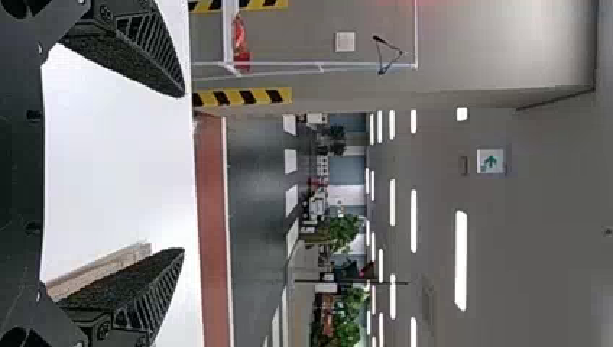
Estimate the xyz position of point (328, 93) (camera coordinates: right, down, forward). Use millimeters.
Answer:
(147, -524, 2076)

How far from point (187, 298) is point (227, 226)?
2.681 metres

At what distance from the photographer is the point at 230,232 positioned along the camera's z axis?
3.301 metres

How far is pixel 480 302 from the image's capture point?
11.490 ft

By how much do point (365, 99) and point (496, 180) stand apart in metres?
1.875

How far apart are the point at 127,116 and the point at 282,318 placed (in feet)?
20.514

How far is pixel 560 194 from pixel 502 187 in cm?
78.9

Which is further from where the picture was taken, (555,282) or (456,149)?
(456,149)

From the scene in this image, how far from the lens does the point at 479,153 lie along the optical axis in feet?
9.525

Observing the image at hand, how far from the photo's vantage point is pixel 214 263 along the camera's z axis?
2.874 metres

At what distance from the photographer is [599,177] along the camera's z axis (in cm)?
189.8

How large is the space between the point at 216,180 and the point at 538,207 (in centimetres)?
274.5

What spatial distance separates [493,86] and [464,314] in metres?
3.201

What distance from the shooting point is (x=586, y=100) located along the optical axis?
1982mm

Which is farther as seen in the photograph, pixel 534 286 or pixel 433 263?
pixel 433 263

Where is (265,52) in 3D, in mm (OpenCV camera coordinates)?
(-277, -800, 2090)

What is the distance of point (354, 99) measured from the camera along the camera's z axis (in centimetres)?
214.7

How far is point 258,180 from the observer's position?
176.36 inches

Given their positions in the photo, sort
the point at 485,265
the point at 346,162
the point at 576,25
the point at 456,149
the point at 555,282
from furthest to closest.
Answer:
the point at 346,162, the point at 456,149, the point at 485,265, the point at 555,282, the point at 576,25

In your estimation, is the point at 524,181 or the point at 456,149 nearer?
the point at 524,181

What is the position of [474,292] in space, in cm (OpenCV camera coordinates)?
(198.4, 142.3, 366.2)

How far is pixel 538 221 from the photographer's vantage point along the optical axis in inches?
97.71

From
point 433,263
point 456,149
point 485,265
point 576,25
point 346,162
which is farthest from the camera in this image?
point 346,162
